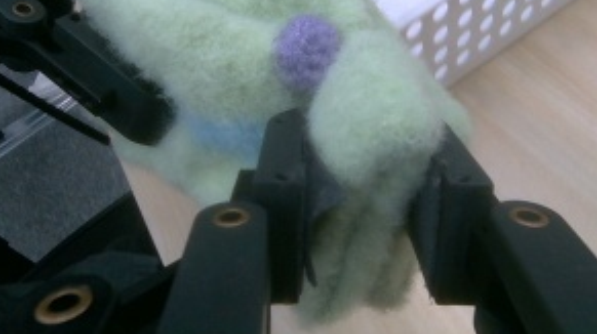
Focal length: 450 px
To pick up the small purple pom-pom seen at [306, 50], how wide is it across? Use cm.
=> About 1.3 centimetres
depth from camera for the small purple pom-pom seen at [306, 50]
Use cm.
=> About 9.3 centimetres
